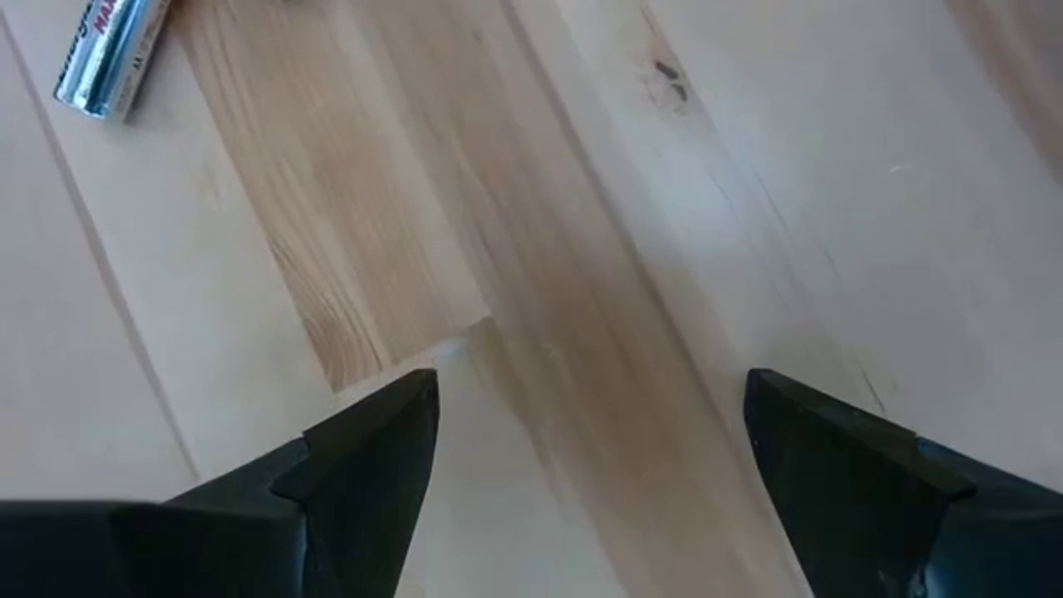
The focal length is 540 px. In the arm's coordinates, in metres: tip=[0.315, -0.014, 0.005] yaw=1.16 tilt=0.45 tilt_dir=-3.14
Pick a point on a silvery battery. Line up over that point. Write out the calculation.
Silvery battery: at (120, 27)
Going straight down, the gripper lands at: (595, 392)
Offset right in the picture ≈ -0.111 m
Offset up in the picture ≈ 0.086 m
Picture right, in the arm's axes = (cos(yaw), sin(yaw)) = (cos(1.16), sin(1.16)) = (0.399, 0.917)
Picture up, in the arm's axes = (-sin(yaw), cos(yaw)) = (-0.917, 0.399)
Move = offset right × picture right + offset up × picture up = -0.111 × (0.399, 0.917) + 0.086 × (-0.917, 0.399) = (-0.123, -0.067) m
Target = tip + move = (0.315, -0.014) + (-0.123, -0.067) = (0.192, -0.081) m
Length of the move = √((-0.123)² + (-0.067)²) = 0.140 m
Lined up to begin with (within 0.02 m)? 0.140 ≥ 0.02, so no
